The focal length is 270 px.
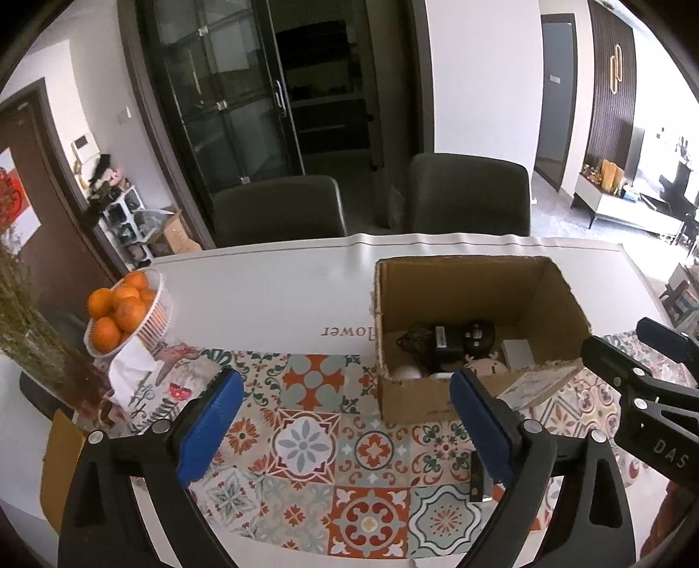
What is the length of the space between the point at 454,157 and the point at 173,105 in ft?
5.093

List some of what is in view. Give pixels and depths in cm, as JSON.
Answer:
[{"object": "patterned tile cloth", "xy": [305, 450], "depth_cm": 31.0}, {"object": "tissue", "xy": [129, 372], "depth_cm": 28.7}, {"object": "open cardboard box", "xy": [563, 297], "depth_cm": 24.6}]

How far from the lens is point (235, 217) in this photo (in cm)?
66.4

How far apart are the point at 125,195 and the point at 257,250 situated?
149.8 cm

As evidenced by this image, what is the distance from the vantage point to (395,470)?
0.914 feet

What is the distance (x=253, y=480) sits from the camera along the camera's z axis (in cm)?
28.3

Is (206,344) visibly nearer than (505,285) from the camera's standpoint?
No

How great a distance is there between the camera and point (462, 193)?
0.660m

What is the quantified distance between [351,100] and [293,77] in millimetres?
741

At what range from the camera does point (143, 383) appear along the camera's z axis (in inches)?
12.31

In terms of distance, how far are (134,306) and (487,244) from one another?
0.739 m

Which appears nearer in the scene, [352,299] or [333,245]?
[352,299]

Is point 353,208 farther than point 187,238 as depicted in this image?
Yes

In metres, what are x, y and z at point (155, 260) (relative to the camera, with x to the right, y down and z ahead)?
(-0.598, -0.114, 0.681)

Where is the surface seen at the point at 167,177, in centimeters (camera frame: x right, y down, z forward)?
(-112.8, -75.3, 129.5)

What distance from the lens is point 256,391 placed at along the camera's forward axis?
37.7 centimetres

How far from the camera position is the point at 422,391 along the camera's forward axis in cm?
21.9

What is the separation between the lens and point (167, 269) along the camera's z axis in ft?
2.076
